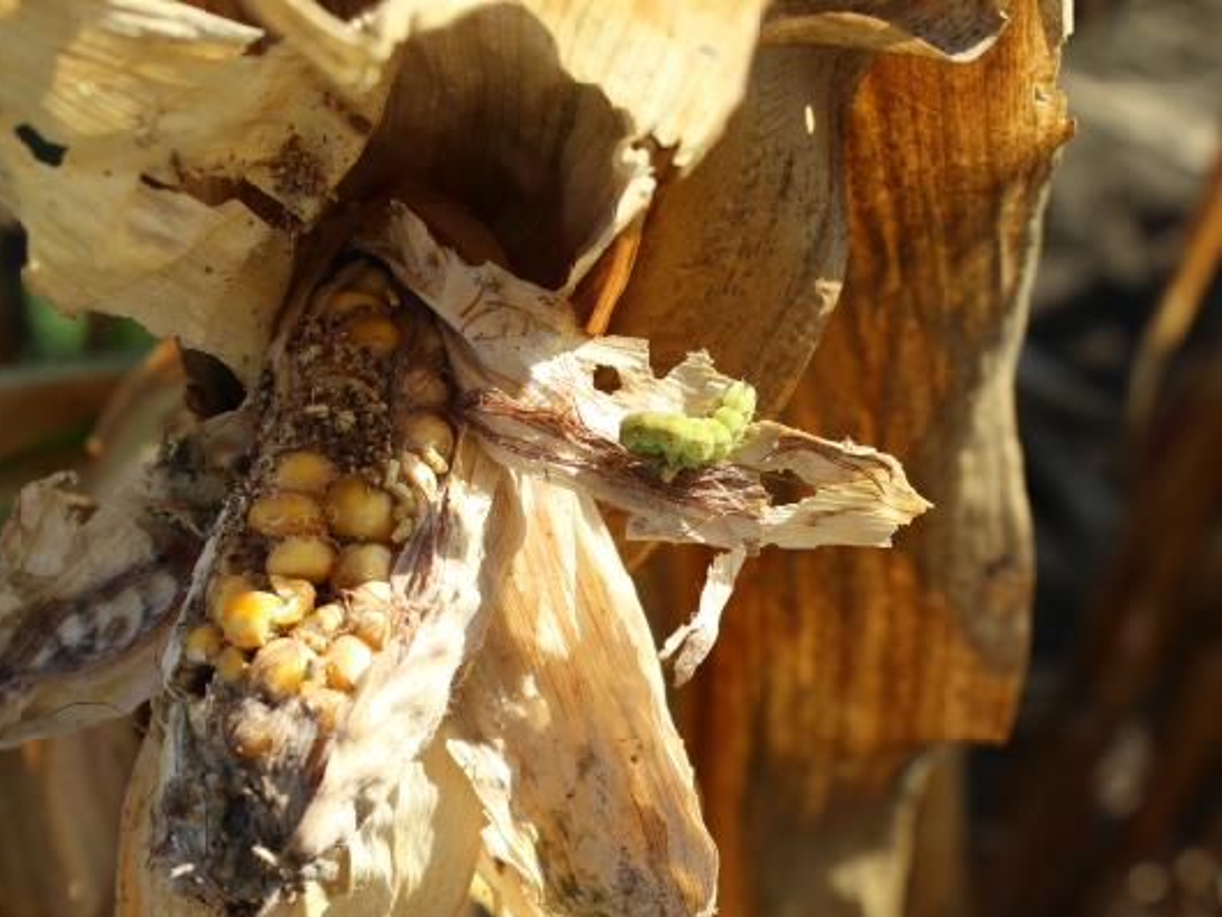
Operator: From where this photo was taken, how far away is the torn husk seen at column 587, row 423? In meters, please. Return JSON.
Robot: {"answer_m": 0.383}
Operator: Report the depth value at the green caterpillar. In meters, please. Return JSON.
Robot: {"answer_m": 0.375}
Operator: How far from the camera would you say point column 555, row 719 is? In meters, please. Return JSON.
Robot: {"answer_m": 0.397}
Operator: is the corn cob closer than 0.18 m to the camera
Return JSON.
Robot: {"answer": false}
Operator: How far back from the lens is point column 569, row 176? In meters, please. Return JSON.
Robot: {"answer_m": 0.396}
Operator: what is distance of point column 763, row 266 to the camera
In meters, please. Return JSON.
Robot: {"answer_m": 0.425}
